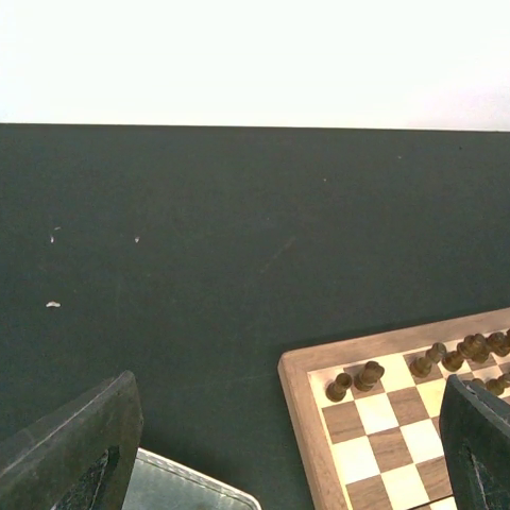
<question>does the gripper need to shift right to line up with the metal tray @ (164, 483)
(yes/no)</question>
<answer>No.</answer>
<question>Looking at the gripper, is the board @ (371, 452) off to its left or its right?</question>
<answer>Right.</answer>
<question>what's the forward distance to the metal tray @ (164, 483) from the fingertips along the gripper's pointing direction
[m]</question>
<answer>0.135 metres.</answer>
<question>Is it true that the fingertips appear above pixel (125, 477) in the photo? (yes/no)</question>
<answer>Yes.</answer>
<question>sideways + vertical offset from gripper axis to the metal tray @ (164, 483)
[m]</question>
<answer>Left by 0.098 metres, then down by 0.220 metres.</answer>
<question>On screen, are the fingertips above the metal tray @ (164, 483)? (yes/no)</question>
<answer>Yes.</answer>
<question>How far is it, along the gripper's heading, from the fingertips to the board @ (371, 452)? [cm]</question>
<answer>16.2 centimetres.</answer>
